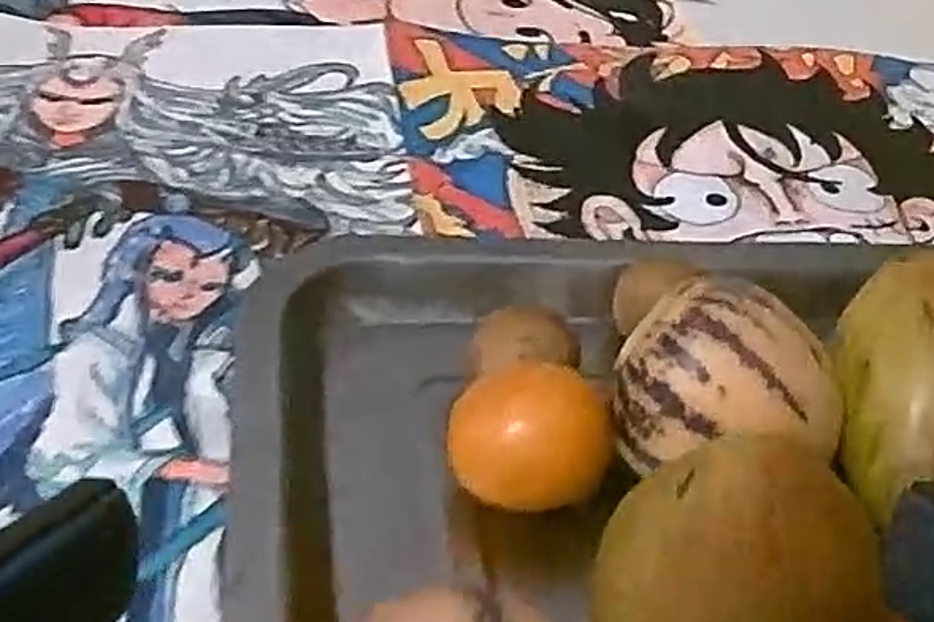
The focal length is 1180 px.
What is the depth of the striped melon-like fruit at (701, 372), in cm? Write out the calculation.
True size ≈ 4.7 cm
Edge pixels: (614, 379), (827, 362)
Size in the image = √((827 − 614)² + (379 − 362)²) = 214 px
Depth = focal length × true size ÷ size in the image = 1180 × 4.7 ÷ 214 = 25.9 cm
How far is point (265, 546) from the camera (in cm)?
21.9
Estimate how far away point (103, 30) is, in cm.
41.4
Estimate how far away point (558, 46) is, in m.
0.453
